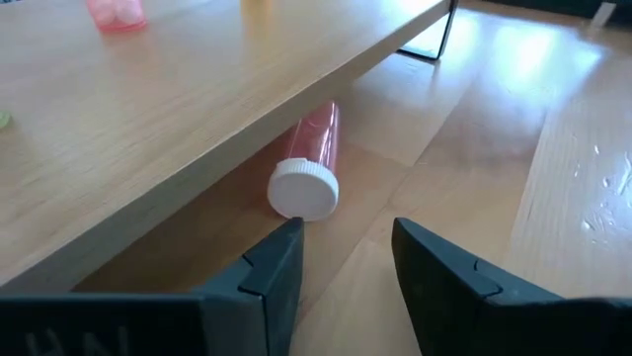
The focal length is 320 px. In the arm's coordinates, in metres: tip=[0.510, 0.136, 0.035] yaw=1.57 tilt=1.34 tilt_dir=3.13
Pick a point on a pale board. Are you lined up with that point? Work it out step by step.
Pale board: at (148, 118)
Spot straight below the gripper: (343, 275)
Error right in the image ≈ -0.069 m
Error up in the image ≈ 0.020 m
Image right, in the arm's axes = (cos(yaw), sin(yaw)) = (cos(1.57), sin(1.57)) = (0.001, 1.000)
Image up, in the arm's axes = (-sin(yaw), cos(yaw)) = (-1.000, 0.001)
Move = error right × image right + error up × image up = -0.069 × (0.001, 1.000) + 0.020 × (-1.000, 0.001) = (-0.020, -0.069) m
Goal = tip + move = (0.510, 0.136) + (-0.020, -0.069) = (0.490, 0.067) m
Distance to move = √((-0.020)² + (-0.069)²) = 0.072 m
Lined up (within 0.02 m)? 0.072 ≥ 0.02, so no
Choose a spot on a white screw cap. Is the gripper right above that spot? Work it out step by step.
White screw cap: at (308, 169)
Spot straight below the gripper: (343, 275)
Error right in the image ≈ -0.015 m
Error up in the image ≈ 0.024 m
Image right, in the arm's axes = (cos(yaw), sin(yaw)) = (cos(1.57), sin(1.57)) = (0.001, 1.000)
Image up, in the arm's axes = (-sin(yaw), cos(yaw)) = (-1.000, 0.001)
Move = error right × image right + error up × image up = -0.015 × (0.001, 1.000) + 0.024 × (-1.000, 0.001) = (-0.024, -0.015) m
Goal = tip + move = (0.510, 0.136) + (-0.024, -0.015) = (0.486, 0.121) m
Distance to move = √((-0.024)² + (-0.015)²) = 0.028 m
Lined up (within 0.02 m)? 0.028 ≥ 0.02, so no
